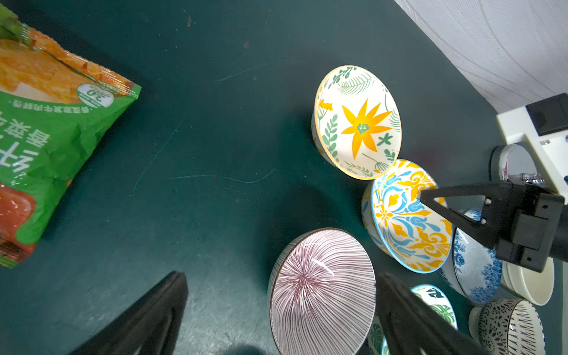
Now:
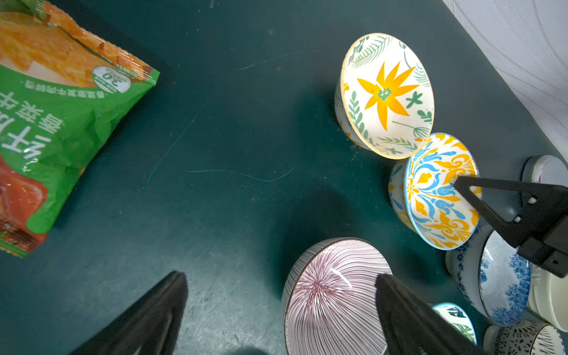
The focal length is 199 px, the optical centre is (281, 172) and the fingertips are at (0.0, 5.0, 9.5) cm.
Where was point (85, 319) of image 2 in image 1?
[75, 327]
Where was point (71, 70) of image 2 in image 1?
[57, 89]
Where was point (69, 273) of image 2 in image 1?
[58, 282]
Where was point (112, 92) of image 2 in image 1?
[97, 106]
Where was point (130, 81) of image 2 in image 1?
[113, 96]
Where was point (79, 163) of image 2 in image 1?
[66, 175]
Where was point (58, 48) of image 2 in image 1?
[44, 69]
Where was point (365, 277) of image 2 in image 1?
[347, 266]
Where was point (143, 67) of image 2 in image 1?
[125, 83]
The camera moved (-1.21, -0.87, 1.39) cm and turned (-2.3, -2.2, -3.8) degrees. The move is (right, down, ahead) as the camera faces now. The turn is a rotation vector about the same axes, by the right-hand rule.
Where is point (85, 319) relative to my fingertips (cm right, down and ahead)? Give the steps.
Same point in image 1: (75, 327)
Lens distortion: small
With the camera's turn undone = (75, 327) rotated by (2.3, 2.2, 3.8) degrees = (87, 296)
Parallax in y = 296 − 319 = -23 px
Pixels from centre = 296 − 172 = 124 px
Depth = (focal length × move down − pixels from centre × move ahead) / parallax = (199 × (-0.87) − 124 × 1.39) / (-23) = (-173.13 − 172.36) / (-23) = -345.49 / (-23) = 15.0 cm
Right of the camera ≈ -14.8 cm
Down from the camera ≈ 10.4 cm
From the fingertips = (right, down, depth) − fingertips = (-14.8, 10.4, 15.0) − (0.0, 5.0, 9.5) = (-14.8, 5.4, 5.5) cm
Would the fingertips close on that exact spot? no
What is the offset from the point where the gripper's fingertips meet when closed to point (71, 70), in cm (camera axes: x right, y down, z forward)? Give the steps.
Same point in image 1: (57, 89)
Lens distortion: small
With the camera's turn undone = (57, 89) rotated by (2.3, 2.2, 3.8) degrees = (76, 69)
Parallax in x = 76 − 71 = 5 px, too small to triangulate
Depth by eye ≈ 12.8 cm
Right of the camera ≈ -13.5 cm
Down from the camera ≈ -6.1 cm
From the fingertips = (right, down, depth) − fingertips = (-13.5, -6.1, 12.8) − (0.0, 5.0, 9.5) = (-13.5, -11.1, 3.3) cm
Would the fingertips close on that exact spot? no
